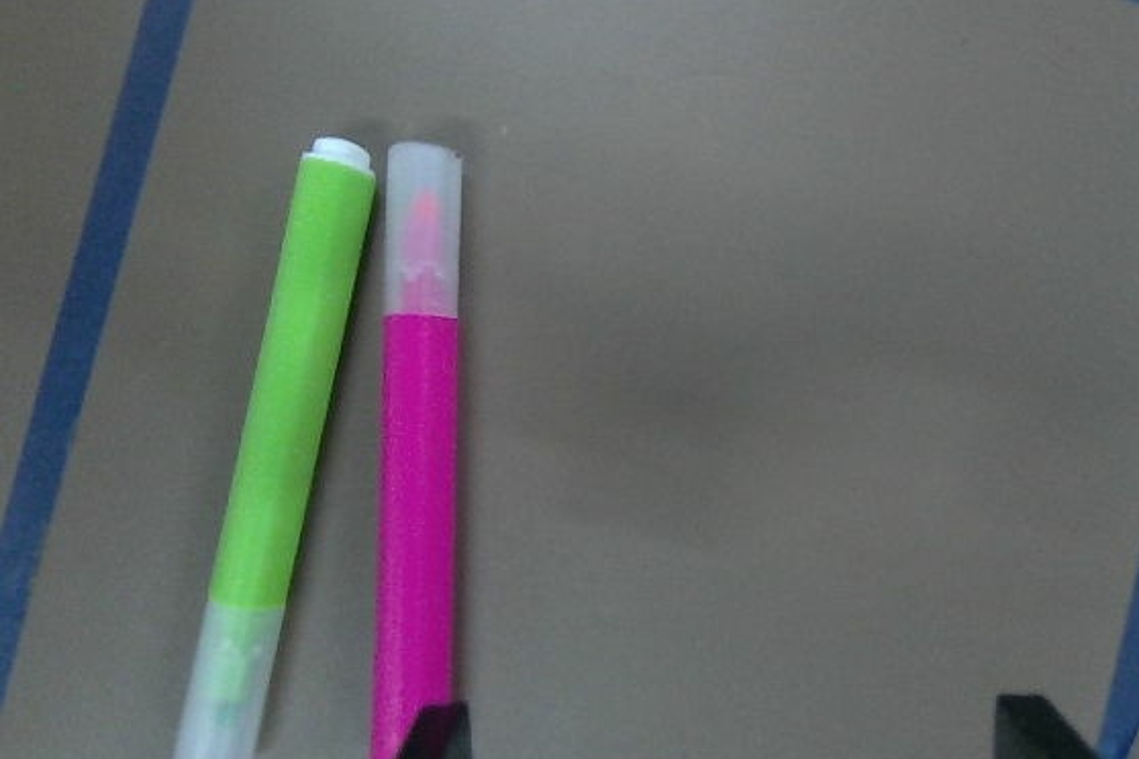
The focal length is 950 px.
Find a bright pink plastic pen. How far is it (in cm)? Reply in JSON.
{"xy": [423, 176], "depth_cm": 19.9}
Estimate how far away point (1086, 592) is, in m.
0.207
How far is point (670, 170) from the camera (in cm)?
21.0
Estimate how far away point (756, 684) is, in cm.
20.5
